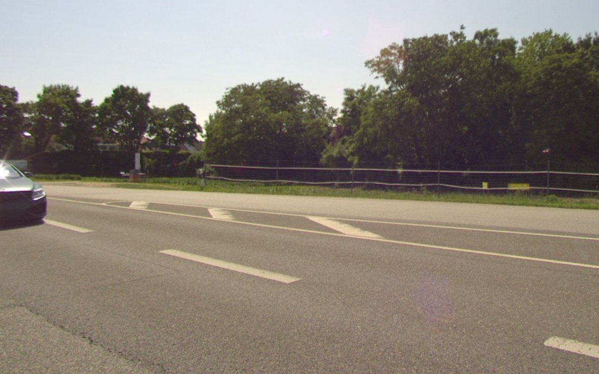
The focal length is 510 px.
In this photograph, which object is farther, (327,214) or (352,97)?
(352,97)

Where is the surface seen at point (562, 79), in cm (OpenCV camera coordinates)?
(2227, -880, 4084)

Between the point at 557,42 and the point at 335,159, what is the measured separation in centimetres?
2811

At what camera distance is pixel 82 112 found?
271ft

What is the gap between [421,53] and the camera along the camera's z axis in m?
45.3

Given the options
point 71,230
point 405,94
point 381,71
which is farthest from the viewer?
point 381,71

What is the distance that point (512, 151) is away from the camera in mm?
46002

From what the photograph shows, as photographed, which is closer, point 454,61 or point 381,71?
point 454,61

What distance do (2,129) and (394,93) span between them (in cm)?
5440

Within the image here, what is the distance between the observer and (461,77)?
1881 inches

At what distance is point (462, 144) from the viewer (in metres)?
50.6

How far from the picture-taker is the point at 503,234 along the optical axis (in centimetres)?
875

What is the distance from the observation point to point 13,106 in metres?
75.0

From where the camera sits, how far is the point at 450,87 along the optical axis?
4541 centimetres

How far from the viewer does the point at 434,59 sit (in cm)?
4534

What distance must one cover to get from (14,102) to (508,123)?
67.9 metres

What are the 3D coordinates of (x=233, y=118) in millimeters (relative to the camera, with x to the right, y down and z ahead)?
(-9145, -9548, 73163)

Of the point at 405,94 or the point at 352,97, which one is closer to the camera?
the point at 405,94

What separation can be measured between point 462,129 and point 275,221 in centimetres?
4450

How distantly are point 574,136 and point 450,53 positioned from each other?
13.1 m

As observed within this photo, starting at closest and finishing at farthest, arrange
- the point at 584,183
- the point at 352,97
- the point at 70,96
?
1. the point at 584,183
2. the point at 352,97
3. the point at 70,96

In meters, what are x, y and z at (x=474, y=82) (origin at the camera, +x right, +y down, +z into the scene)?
(17.60, -10.19, 49.30)

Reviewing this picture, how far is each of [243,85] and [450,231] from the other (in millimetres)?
68645
